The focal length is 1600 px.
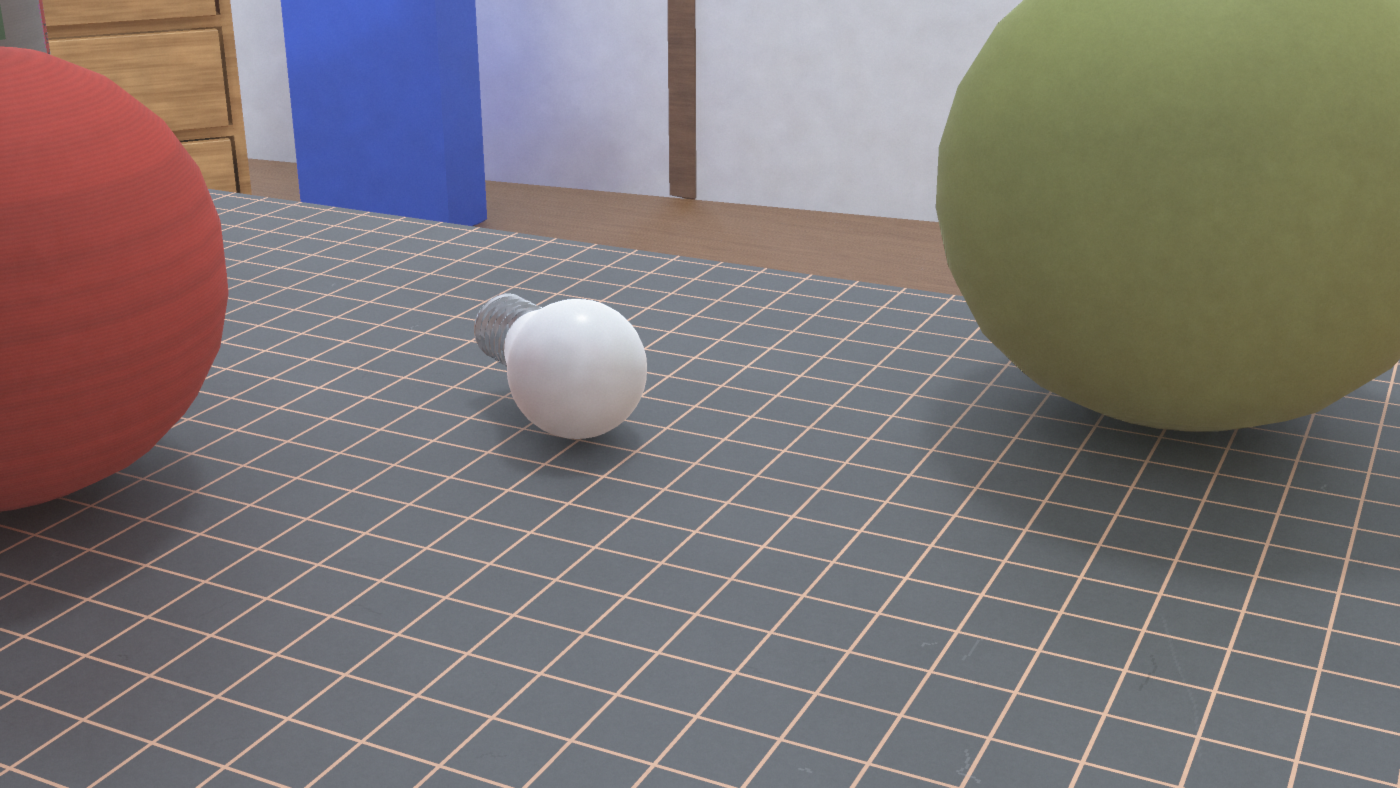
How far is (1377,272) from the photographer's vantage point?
223mm

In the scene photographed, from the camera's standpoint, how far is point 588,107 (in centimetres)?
308.3

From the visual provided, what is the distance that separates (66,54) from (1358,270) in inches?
69.67

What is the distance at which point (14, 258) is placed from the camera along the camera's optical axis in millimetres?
202

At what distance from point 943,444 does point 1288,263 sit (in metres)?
0.062

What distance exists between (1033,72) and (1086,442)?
0.061 m

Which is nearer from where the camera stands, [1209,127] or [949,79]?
[1209,127]

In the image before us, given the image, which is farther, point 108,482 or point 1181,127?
point 108,482

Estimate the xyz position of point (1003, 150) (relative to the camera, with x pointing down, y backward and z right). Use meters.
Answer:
(-0.036, -0.237, 0.045)

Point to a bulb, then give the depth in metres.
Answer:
[565,362], 0.246 metres

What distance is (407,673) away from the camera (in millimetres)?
193

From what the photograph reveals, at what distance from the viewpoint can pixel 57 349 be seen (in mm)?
207

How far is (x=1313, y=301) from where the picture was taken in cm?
22.2

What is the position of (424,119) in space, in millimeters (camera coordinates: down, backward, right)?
(-477, -2775, -479)

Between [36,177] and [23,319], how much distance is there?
1.8 centimetres

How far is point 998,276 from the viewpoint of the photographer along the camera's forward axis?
0.243m

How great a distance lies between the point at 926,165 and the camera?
2.891 m

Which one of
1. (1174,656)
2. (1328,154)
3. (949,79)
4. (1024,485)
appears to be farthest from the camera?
(949,79)
